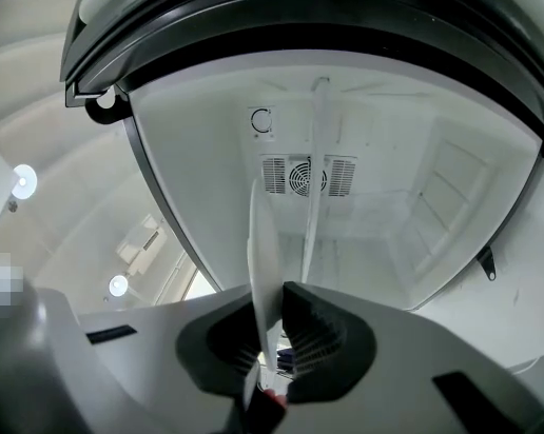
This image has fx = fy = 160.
For this image, is the spot at pixel (x=305, y=206) less than 800 millimetres away from the camera?
Yes.
From the camera's point of view, is the spot at pixel (x=344, y=278) or the spot at pixel (x=162, y=273) farther away?
spot at pixel (x=162, y=273)
For the spot at pixel (x=201, y=169) and the spot at pixel (x=214, y=209), which is farther from the camera?
spot at pixel (x=214, y=209)
i need the depth for the spot at pixel (x=149, y=293)
In mm, please. Digits only.
3528
Quick one: depth of the spot at pixel (x=143, y=229)? In mm, please. Digits only.
3696
Could you tell me how far apart the spot at pixel (x=344, y=278) and the spot at pixel (x=201, y=169) really are? In mm, please. Digits only.
365
Between the spot at pixel (x=162, y=273) and the spot at pixel (x=149, y=293), how far is it? In mm, please. Digits only.
674
